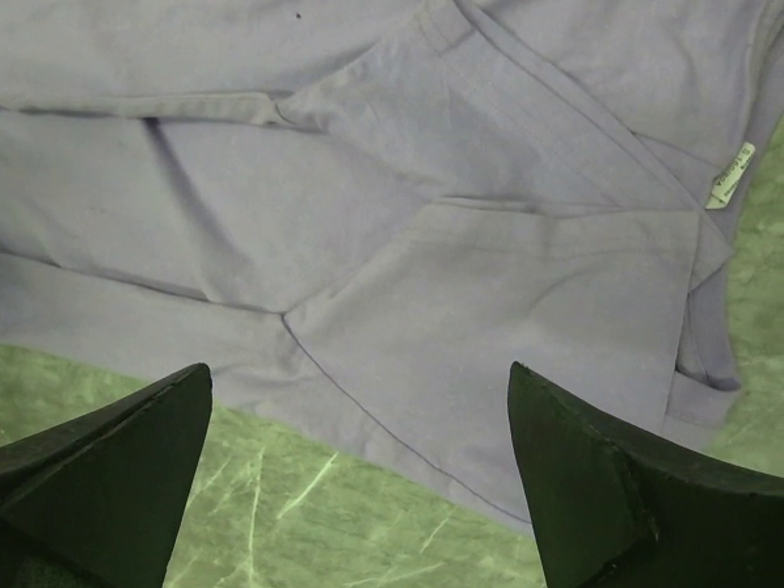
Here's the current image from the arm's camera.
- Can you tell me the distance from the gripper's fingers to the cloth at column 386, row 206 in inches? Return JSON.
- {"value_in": 6.0}
